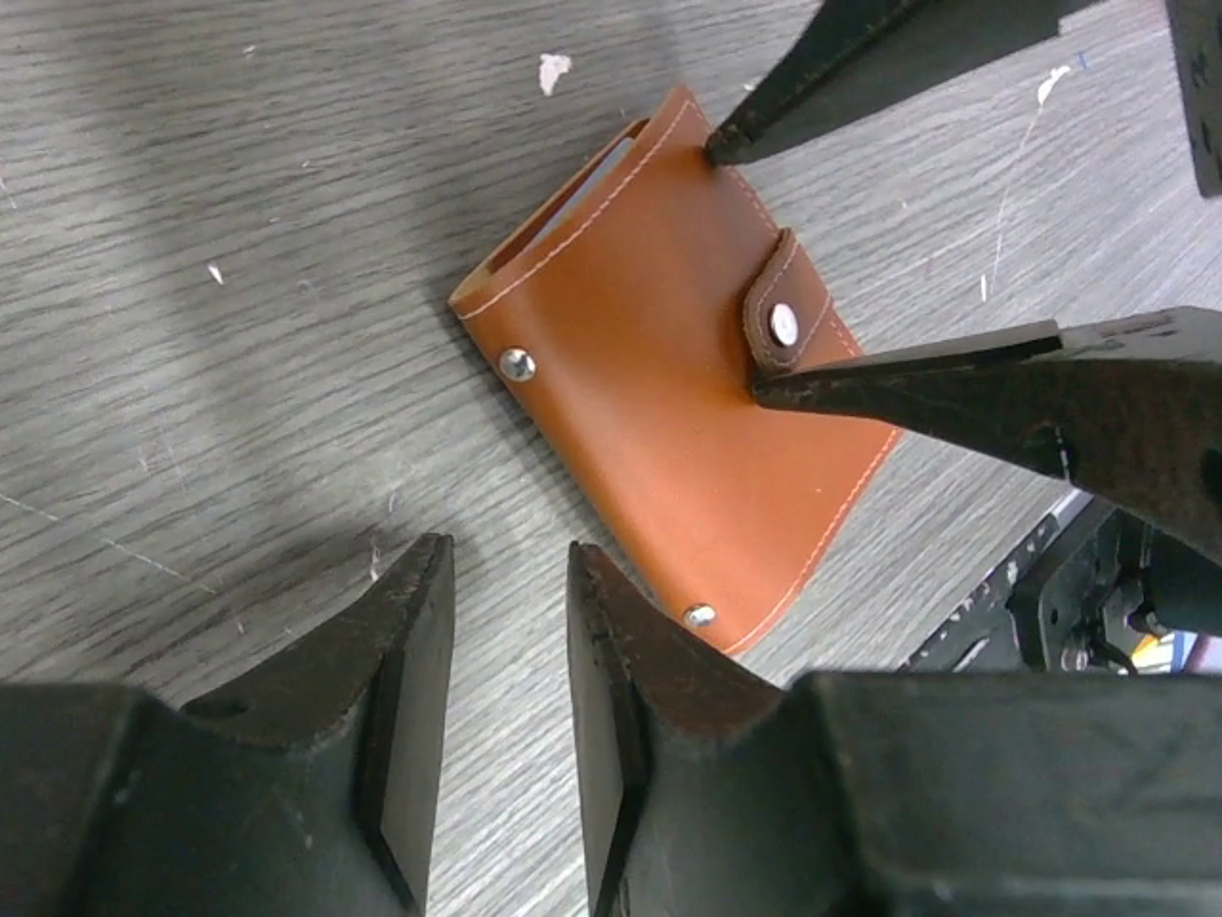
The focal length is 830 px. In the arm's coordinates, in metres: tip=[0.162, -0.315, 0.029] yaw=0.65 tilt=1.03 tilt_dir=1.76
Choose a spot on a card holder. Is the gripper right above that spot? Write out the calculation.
Card holder: pixel (625, 306)
Spot straight below the gripper: (461, 555)
Offset right in the image ≈ 0.026 m
Offset up in the image ≈ 0.048 m
Image right, in the arm's axes = (cos(yaw), sin(yaw)) = (cos(0.65), sin(0.65)) = (0.796, 0.605)
Image up, in the arm's axes = (-sin(yaw), cos(yaw)) = (-0.605, 0.796)
Move = offset right × image right + offset up × image up = 0.026 × (0.796, 0.605) + 0.048 × (-0.605, 0.796) = (-0.008, 0.054) m
New position = tip + move = (0.162, -0.315) + (-0.008, 0.054) = (0.154, -0.261) m
Length of the move = √((-0.008)² + 0.054²) = 0.055 m
Lined up (within 0.02 m)? 0.055 ≥ 0.02, so no
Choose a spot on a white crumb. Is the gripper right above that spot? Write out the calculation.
White crumb: pixel (552, 62)
Spot straight below the gripper: (461, 555)
Offset right in the image ≈ 0.018 m
Offset up in the image ≈ 0.100 m
Image right, in the arm's axes = (cos(yaw), sin(yaw)) = (cos(0.65), sin(0.65)) = (0.796, 0.605)
Image up, in the arm's axes = (-sin(yaw), cos(yaw)) = (-0.605, 0.796)
Move = offset right × image right + offset up × image up = 0.018 × (0.796, 0.605) + 0.100 × (-0.605, 0.796) = (-0.046, 0.090) m
New position = tip + move = (0.162, -0.315) + (-0.046, 0.090) = (0.116, -0.225) m
Length of the move = √((-0.046)² + 0.090²) = 0.101 m
Lined up (within 0.02 m)? 0.101 ≥ 0.02, so no
